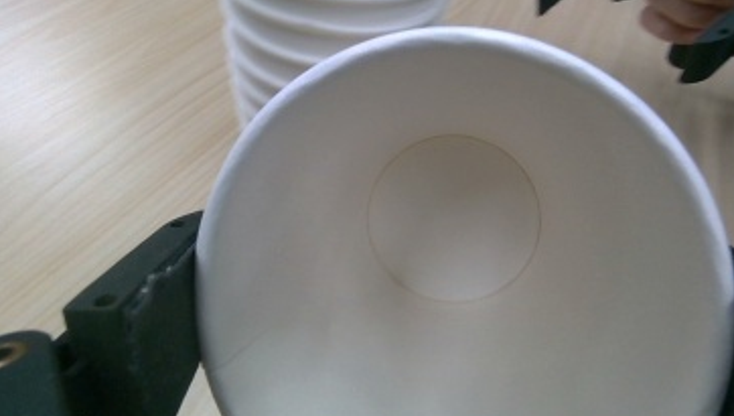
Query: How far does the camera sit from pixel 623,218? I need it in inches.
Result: Maybe 3.0 in.
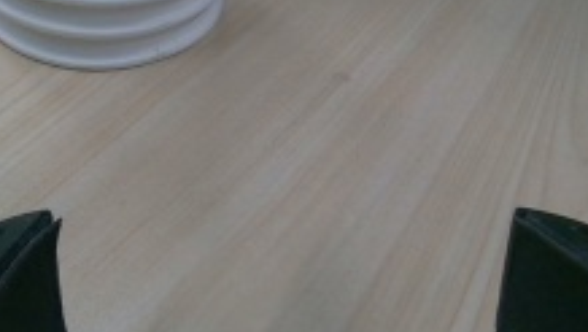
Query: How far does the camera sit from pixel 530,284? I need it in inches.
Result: Maybe 3.6 in.
